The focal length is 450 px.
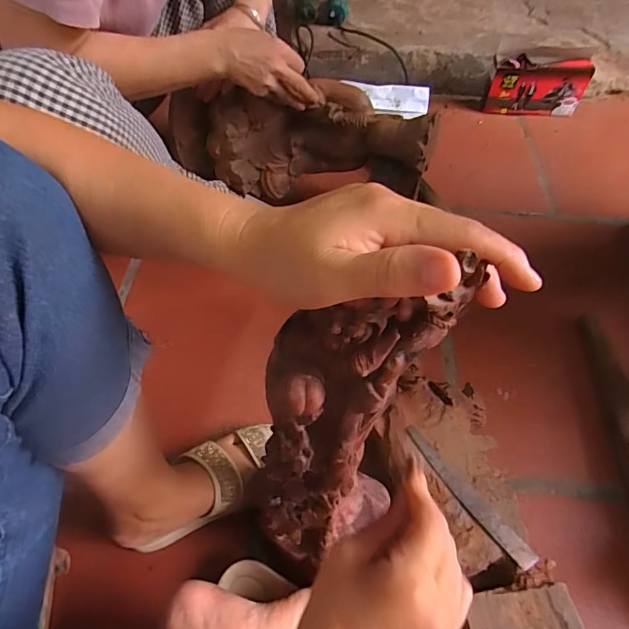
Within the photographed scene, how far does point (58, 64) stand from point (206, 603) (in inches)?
18.77

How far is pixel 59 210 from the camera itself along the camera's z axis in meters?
0.228

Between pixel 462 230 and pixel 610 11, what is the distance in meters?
1.589

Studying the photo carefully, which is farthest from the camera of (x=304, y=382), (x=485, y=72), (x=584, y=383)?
(x=485, y=72)

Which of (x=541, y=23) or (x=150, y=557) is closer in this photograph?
(x=150, y=557)

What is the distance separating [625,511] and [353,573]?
474 mm

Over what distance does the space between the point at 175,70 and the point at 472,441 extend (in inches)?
23.03

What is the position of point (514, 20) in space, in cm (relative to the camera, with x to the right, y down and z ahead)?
(55.6, -81.7, 124.1)

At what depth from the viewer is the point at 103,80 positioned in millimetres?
414

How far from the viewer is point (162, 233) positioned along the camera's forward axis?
24.4 centimetres

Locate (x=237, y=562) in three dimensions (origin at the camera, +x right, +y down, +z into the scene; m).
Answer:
(-0.084, 0.269, 0.485)

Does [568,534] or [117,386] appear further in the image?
[568,534]

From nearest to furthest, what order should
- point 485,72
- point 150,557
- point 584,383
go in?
point 150,557, point 584,383, point 485,72

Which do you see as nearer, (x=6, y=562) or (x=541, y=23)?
(x=6, y=562)

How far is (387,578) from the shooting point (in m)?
0.235

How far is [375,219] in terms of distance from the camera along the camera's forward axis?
205 mm

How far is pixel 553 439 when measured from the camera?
1.992 ft

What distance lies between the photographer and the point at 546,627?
405 mm

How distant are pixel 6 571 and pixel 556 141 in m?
1.136

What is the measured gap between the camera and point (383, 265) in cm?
18.7

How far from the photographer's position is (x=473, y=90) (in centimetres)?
106.1

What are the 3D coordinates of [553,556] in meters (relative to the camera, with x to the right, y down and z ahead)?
(0.281, 0.283, 0.524)

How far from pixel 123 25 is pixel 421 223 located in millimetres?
575
